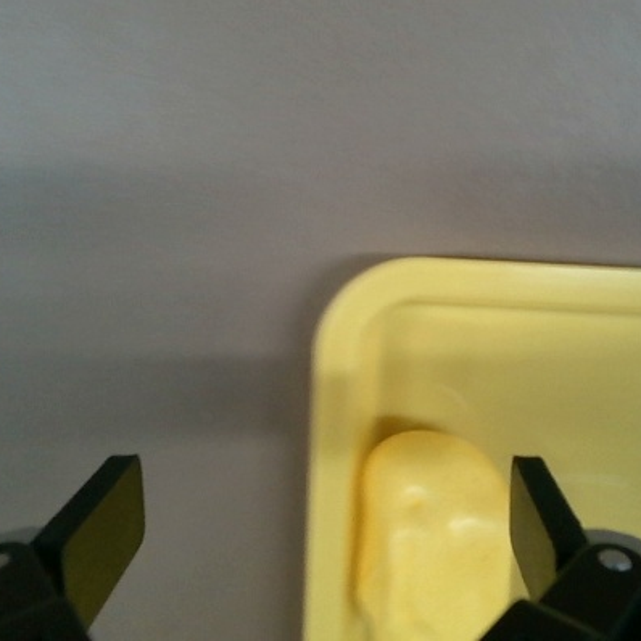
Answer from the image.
Operator: Where do I need to move, side to side and up and down, to be pointing at the potato near 429,533? Answer in a sentence.
Robot: Before approaching the potato near 429,533, the arm must first move 3.2 centimetres right and 3.7 centimetres down.
Operator: Estimate how far from the lens the potato near 429,533 is. Answer in a sentence.
Robot: The z-distance from the camera to the potato near 429,533 is 21.7 centimetres.
